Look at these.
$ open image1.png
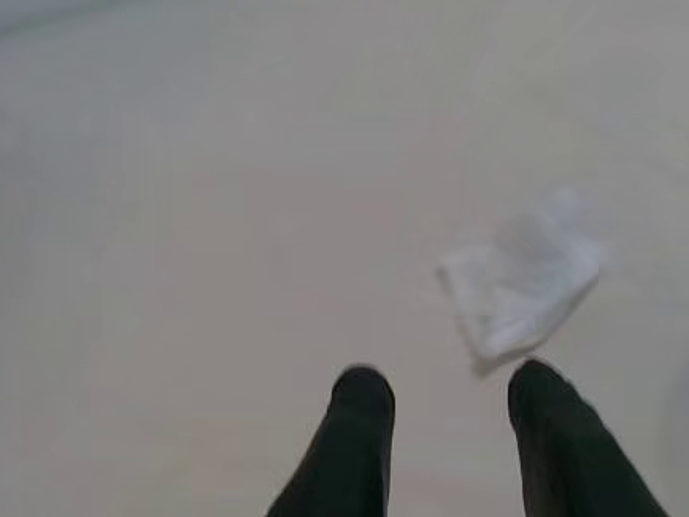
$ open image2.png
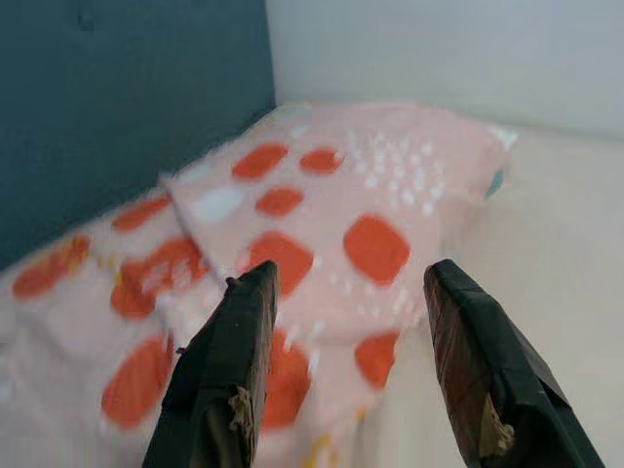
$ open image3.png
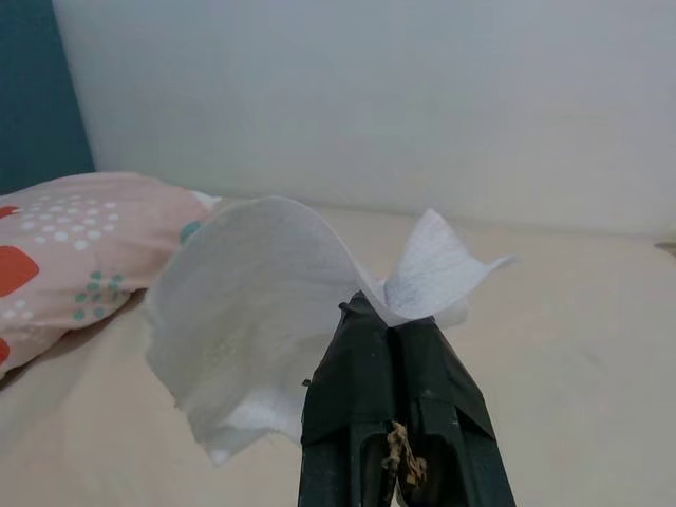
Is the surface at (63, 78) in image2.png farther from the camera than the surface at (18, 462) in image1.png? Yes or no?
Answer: Yes.
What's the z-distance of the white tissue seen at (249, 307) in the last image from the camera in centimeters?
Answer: 12.5 cm.
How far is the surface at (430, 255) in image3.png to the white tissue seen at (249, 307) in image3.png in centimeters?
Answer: 5.7 cm.
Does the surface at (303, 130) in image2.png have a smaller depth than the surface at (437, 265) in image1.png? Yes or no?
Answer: No.
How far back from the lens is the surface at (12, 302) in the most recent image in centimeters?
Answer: 44.7 cm.
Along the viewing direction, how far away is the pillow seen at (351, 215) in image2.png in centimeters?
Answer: 34.0 cm.
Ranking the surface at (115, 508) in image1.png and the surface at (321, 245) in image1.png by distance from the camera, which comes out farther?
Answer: The surface at (321, 245) in image1.png.
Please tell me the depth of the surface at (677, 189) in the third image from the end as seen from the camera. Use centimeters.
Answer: 36.1 cm.
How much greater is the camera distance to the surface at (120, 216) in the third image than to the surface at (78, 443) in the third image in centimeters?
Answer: 18.7 cm.
